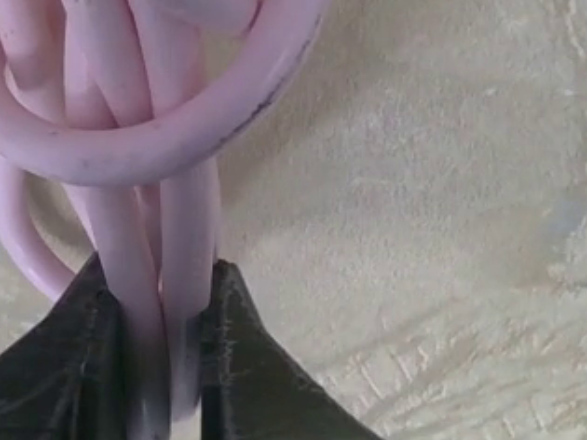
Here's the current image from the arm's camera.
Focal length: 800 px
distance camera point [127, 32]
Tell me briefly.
Point [127, 32] sits 9.3 cm from the camera.

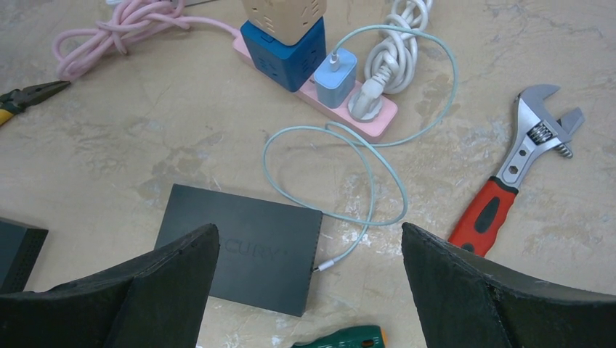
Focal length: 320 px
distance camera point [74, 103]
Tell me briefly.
Point [74, 103] sits 39.5 cm from the camera.

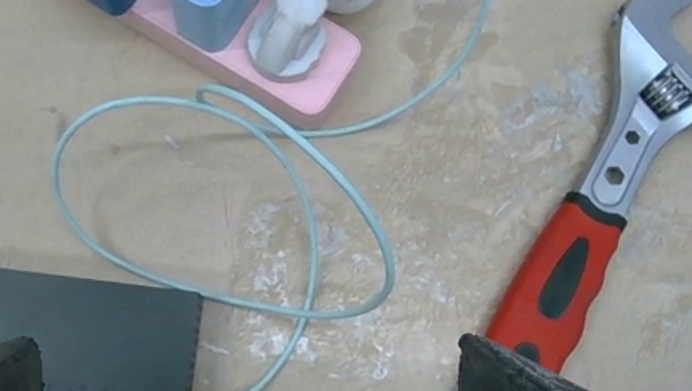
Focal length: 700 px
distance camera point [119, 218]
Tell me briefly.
Point [119, 218] sits 31.3 cm from the camera.

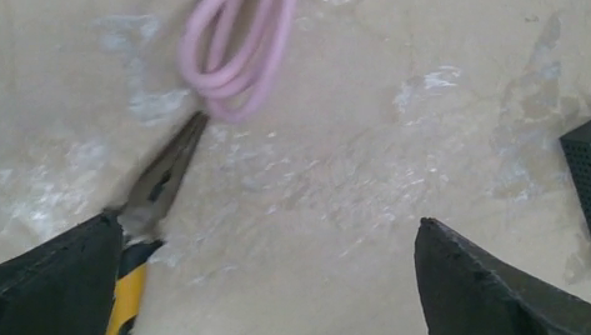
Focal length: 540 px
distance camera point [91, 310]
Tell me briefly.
Point [91, 310] sits 12.6 cm from the camera.

